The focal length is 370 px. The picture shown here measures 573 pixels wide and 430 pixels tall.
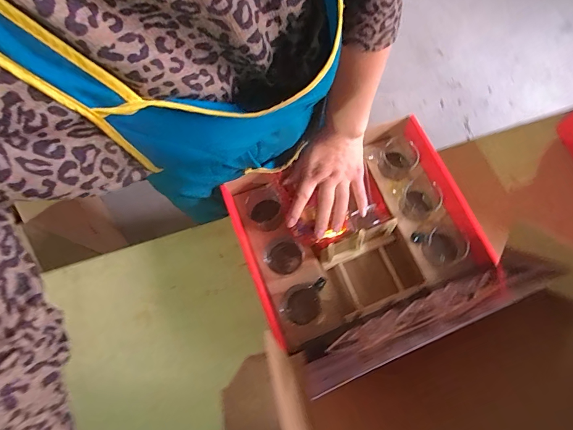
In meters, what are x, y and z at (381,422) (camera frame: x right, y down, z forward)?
(0.133, 0.286, 0.493)

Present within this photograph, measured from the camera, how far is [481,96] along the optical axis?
1514 millimetres

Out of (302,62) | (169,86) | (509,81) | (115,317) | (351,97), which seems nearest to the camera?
(169,86)

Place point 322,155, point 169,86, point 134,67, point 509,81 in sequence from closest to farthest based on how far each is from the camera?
point 134,67
point 169,86
point 322,155
point 509,81

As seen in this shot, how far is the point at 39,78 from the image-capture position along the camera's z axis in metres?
0.21

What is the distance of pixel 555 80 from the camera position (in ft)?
4.96

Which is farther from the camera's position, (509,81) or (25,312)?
(509,81)

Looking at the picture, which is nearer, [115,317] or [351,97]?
[351,97]

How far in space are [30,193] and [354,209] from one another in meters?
0.44

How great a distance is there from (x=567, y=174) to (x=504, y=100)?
102.7 cm

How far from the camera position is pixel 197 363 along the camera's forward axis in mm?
619

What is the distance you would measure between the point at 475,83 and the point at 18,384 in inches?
70.25

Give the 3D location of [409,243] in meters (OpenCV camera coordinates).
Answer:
(0.200, 0.047, 0.577)

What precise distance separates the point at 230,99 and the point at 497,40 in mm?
1855

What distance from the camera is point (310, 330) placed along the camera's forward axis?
54.2 centimetres

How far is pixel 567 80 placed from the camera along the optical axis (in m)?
1.50

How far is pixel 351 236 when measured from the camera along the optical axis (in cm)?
60.7

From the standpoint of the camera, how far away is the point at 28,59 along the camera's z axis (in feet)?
0.66

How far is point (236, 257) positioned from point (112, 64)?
1.545ft

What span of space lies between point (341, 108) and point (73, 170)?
0.35 metres

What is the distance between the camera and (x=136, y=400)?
596 mm

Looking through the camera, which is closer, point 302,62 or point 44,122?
point 44,122

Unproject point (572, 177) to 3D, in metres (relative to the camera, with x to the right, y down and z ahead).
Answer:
(0.549, -0.073, 0.649)
